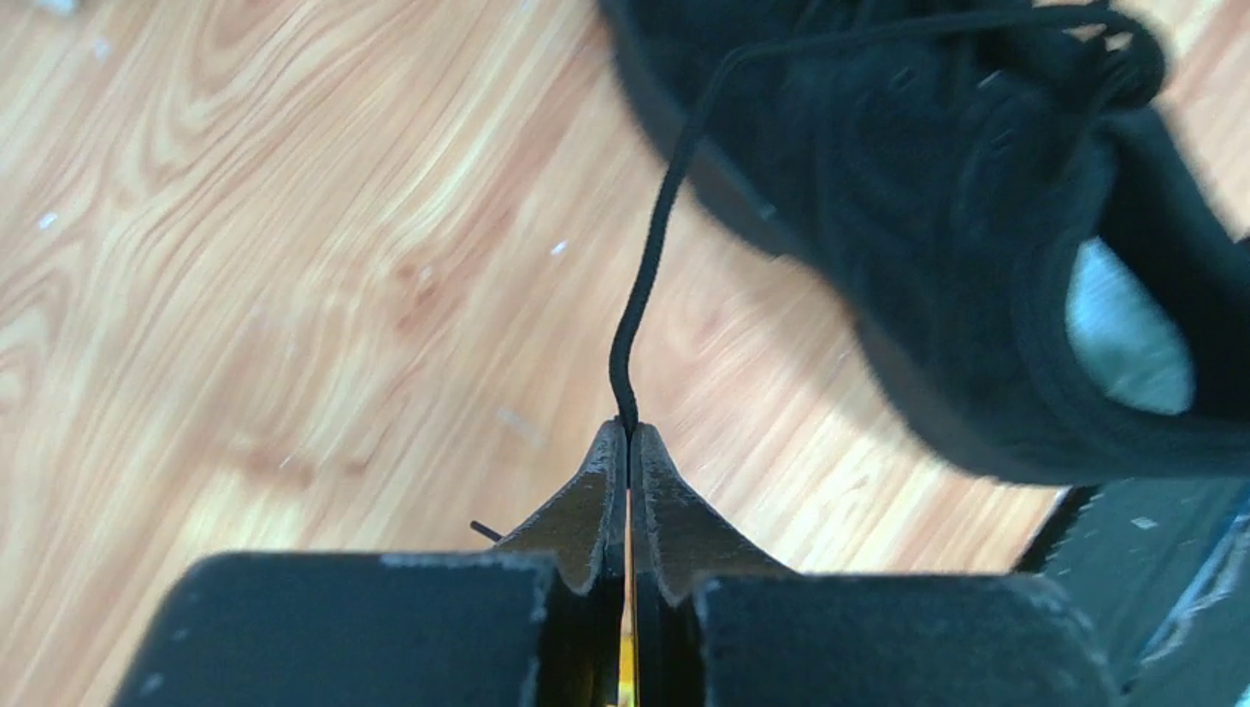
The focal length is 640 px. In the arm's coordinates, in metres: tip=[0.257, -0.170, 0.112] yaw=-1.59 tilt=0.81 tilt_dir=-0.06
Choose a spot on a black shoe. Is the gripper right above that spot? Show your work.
Black shoe: pixel (935, 153)
Spot straight below the gripper: (619, 383)
Error right in the image ~ 0.080 m
Error up in the image ~ 0.071 m
Image right, in the arm's axes = (cos(yaw), sin(yaw)) = (cos(-1.59), sin(-1.59)) = (-0.019, -1.000)
Image up, in the arm's axes = (-sin(yaw), cos(yaw)) = (1.000, -0.019)
Move = error right * image right + error up * image up = 0.080 * (-0.019, -1.000) + 0.071 * (1.000, -0.019) = (0.069, -0.081) m
Target = tip + move = (0.257, -0.170) + (0.069, -0.081) = (0.326, -0.251) m
Length of the move = sqrt(0.069**2 + (-0.081)**2) = 0.106 m
Lined up (within 0.02 m)? 0.106 >= 0.02, so no
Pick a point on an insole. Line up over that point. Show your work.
Insole: pixel (1126, 338)
Spot straight below the gripper: (619, 383)
Error right in the image ~ 0.167 m
Error up in the image ~ 0.022 m
Image right, in the arm's axes = (cos(yaw), sin(yaw)) = (cos(-1.59), sin(-1.59)) = (-0.019, -1.000)
Image up, in the arm's axes = (-sin(yaw), cos(yaw)) = (1.000, -0.019)
Move = error right * image right + error up * image up = 0.167 * (-0.019, -1.000) + 0.022 * (1.000, -0.019) = (0.019, -0.167) m
Target = tip + move = (0.257, -0.170) + (0.019, -0.167) = (0.276, -0.337) m
Length of the move = sqrt(0.019**2 + (-0.167)**2) = 0.168 m
Lined up to begin with (within 0.02 m)? 0.168 >= 0.02, so no
